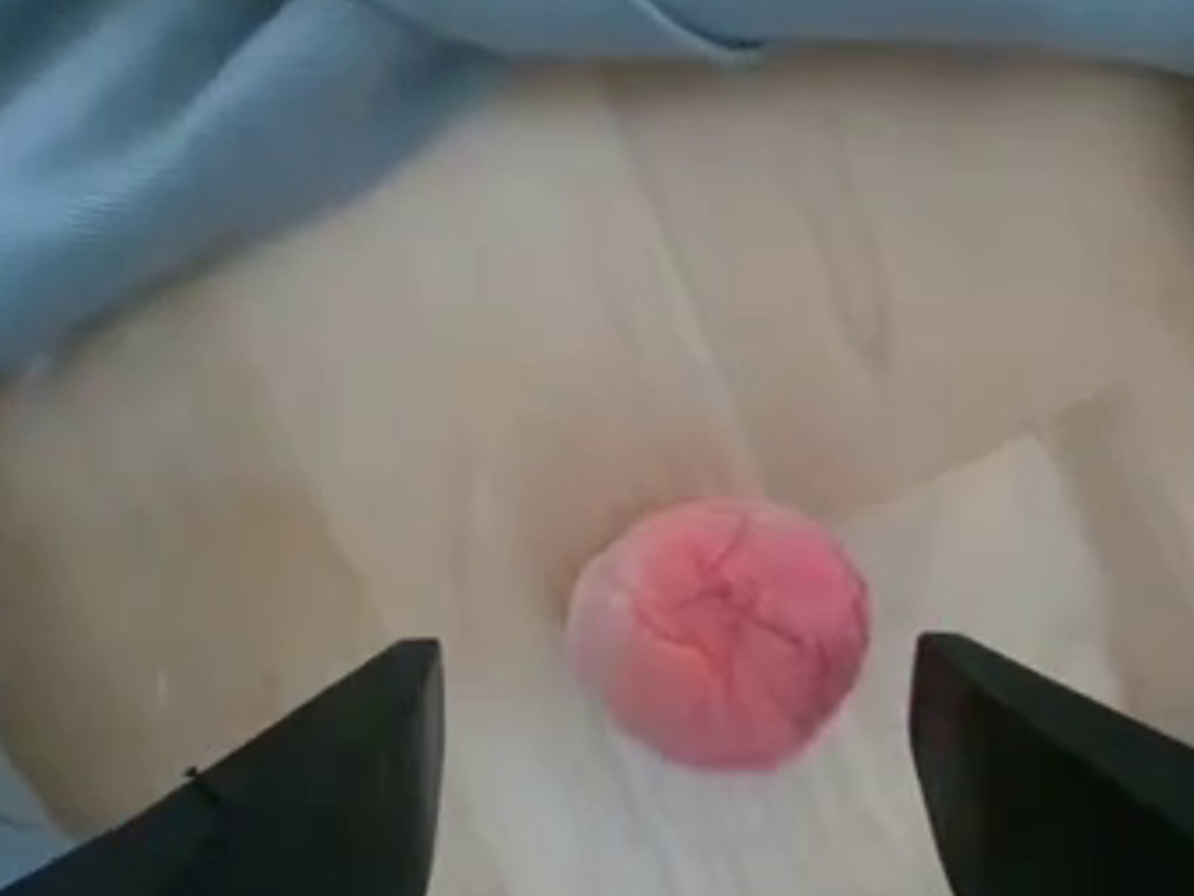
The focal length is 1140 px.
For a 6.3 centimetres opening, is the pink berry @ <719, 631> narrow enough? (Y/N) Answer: Y
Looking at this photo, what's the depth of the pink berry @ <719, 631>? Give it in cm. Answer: 10.9
